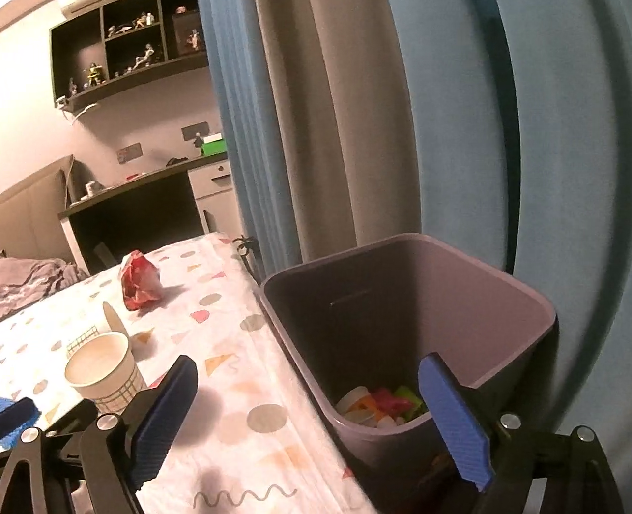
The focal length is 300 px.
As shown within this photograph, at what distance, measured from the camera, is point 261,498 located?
0.14 m

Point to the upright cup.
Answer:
(105, 372)

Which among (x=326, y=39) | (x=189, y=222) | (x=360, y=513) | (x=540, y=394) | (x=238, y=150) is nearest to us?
(x=360, y=513)

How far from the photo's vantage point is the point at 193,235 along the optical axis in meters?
1.48

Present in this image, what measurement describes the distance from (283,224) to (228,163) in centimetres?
85.7

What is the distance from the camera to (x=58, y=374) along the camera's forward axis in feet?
0.88

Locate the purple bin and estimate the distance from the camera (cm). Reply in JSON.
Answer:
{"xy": [412, 322], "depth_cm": 41.9}

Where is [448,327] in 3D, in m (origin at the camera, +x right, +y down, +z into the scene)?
(0.172, 0.089, 0.359)

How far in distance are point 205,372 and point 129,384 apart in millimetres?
87

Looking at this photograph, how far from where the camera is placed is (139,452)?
5.7cm

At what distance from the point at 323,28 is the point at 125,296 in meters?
0.46

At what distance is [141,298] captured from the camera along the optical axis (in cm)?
37.8

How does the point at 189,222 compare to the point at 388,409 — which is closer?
the point at 388,409

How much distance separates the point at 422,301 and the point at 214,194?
1.20 meters

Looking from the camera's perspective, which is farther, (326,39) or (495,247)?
(326,39)

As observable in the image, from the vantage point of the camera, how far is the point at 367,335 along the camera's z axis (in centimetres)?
40.1

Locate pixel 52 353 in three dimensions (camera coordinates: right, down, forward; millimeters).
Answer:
(-398, 137, 311)

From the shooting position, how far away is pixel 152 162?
1.66 m

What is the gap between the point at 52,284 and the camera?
102.1cm
